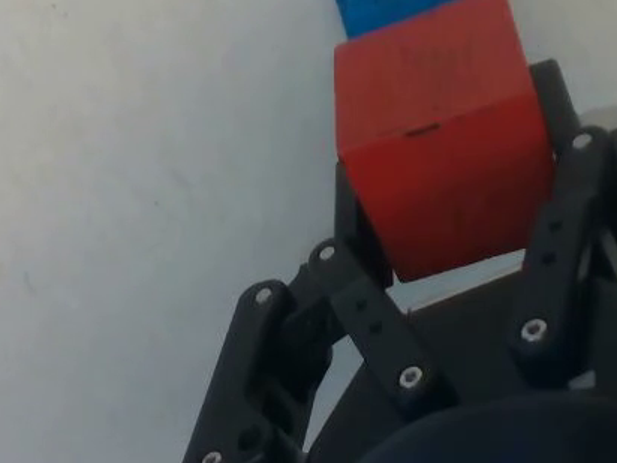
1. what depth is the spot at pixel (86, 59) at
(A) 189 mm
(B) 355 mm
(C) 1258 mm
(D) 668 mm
(B) 355 mm
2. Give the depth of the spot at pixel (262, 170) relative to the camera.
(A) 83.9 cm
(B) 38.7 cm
(B) 38.7 cm
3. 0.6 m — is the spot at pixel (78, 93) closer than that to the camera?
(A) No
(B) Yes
(B) Yes
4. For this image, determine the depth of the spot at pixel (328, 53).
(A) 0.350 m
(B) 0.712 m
(A) 0.350 m
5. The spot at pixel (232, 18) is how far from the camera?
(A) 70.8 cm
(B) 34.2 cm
(B) 34.2 cm
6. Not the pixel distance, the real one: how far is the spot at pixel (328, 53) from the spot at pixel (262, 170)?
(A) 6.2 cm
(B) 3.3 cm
(A) 6.2 cm
